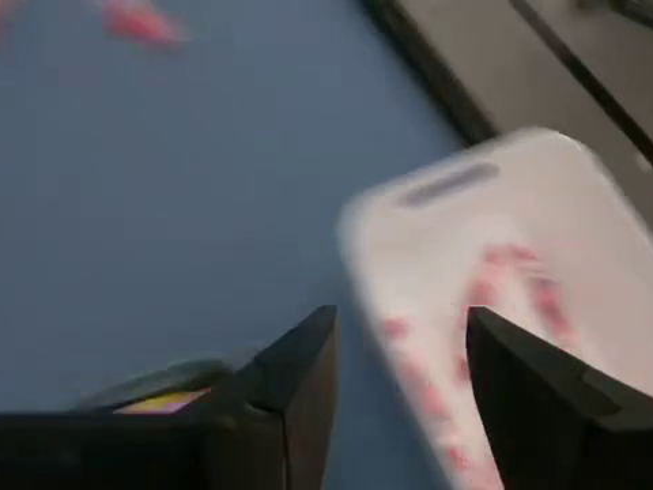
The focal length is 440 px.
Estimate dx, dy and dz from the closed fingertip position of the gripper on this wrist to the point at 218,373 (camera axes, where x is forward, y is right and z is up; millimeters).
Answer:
(94, -69, -39)

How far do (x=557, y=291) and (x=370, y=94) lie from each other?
7.53 inches

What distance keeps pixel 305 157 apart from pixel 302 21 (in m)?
0.125

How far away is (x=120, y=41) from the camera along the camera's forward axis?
335 mm

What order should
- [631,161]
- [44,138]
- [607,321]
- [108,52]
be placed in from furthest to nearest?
1. [631,161]
2. [108,52]
3. [44,138]
4. [607,321]

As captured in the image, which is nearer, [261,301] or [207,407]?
[207,407]

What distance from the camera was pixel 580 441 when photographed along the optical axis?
57 mm

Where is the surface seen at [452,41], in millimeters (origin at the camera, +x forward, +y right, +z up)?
(336, 98, 159)

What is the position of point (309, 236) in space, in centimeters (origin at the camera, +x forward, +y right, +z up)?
(28.5, -1.0, 0.6)

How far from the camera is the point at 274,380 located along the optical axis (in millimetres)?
68

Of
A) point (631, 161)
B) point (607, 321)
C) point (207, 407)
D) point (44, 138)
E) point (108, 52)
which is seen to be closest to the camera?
point (207, 407)

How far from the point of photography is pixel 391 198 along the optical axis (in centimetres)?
20.5

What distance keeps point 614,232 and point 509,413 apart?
0.190 m

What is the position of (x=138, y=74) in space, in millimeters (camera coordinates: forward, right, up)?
(326, -133, 121)

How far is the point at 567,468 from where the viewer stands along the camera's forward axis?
0.198 feet

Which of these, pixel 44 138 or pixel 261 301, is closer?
pixel 261 301

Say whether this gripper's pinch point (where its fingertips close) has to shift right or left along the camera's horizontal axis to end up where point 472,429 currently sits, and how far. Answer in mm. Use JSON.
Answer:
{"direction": "right", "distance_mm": 62}

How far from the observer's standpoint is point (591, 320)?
0.257 meters

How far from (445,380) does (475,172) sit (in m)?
0.121

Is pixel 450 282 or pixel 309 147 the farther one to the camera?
pixel 309 147

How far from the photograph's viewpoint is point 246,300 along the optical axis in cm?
26.8

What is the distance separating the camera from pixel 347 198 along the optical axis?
0.296 meters

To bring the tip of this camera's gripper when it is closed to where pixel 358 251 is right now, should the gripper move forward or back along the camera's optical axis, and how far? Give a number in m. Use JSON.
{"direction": "forward", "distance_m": 0.092}

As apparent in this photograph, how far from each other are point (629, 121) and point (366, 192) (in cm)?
148.8

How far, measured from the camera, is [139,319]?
26.2 cm

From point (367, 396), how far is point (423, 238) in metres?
0.103

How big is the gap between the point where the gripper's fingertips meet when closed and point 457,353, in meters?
0.167
